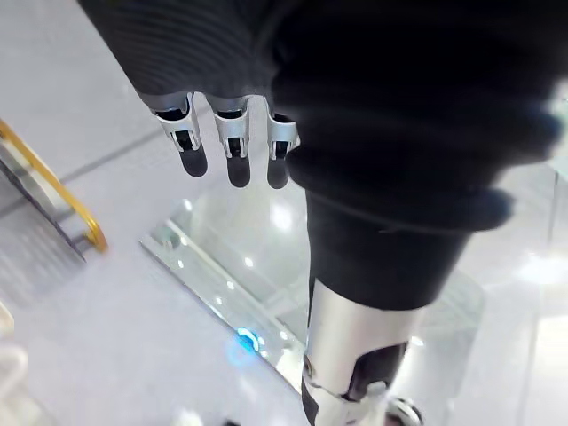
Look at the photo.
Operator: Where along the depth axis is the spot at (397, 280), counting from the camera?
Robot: 71 mm.
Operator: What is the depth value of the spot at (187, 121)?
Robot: 144 mm.
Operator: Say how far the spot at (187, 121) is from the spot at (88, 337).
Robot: 450 mm.
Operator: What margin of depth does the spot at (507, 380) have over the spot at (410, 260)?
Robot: 662 mm.
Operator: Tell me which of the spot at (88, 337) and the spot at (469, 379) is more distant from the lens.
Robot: The spot at (469, 379).
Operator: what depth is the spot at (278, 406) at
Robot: 487 mm.
